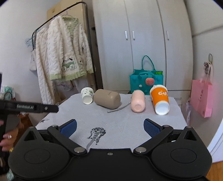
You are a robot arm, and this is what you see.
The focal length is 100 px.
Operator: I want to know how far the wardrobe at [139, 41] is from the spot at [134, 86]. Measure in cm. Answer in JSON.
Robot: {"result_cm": 46}
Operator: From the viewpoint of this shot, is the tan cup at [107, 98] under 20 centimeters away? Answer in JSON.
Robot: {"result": false}
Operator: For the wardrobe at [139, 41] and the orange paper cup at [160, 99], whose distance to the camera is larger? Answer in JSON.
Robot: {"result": "wardrobe"}
